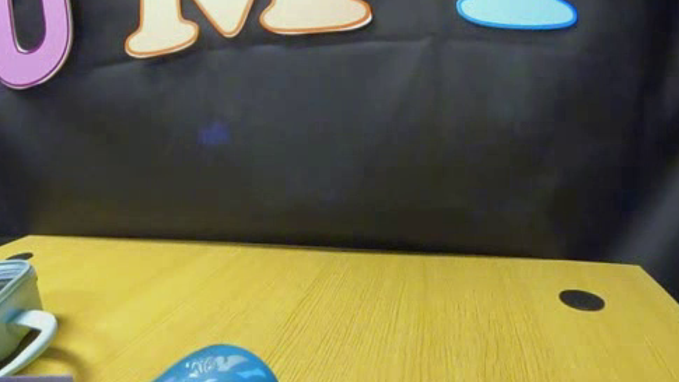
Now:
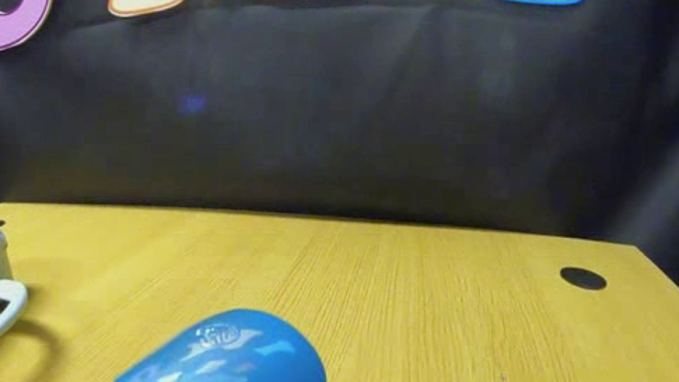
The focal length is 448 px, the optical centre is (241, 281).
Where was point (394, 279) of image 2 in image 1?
[396, 306]
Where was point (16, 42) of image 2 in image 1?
[39, 81]
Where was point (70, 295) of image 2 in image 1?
[96, 325]
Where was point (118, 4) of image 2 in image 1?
[134, 46]
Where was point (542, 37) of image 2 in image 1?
[538, 63]
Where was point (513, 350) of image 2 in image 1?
[503, 371]
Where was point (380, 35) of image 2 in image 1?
[382, 70]
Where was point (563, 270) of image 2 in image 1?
[562, 293]
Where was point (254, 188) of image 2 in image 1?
[268, 220]
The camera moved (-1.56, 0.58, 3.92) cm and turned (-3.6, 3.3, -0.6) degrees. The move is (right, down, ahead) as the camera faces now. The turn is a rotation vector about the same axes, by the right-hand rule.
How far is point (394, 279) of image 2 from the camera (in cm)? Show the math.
Match in image 1: (396, 306)
Lens distortion: too large to triangulate
Depth ≈ 46.5 cm
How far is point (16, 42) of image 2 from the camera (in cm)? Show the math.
Match in image 1: (39, 81)
Lens distortion: too large to triangulate
Depth ≈ 63.0 cm
